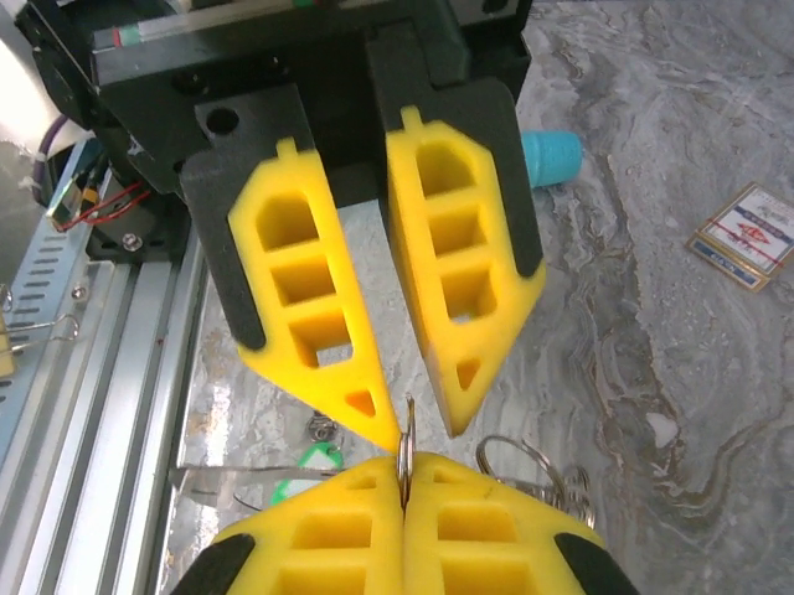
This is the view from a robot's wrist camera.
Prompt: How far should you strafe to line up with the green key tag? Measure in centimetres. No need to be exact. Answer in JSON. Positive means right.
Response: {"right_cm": -4}

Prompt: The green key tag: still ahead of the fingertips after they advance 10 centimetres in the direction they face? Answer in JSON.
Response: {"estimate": true}

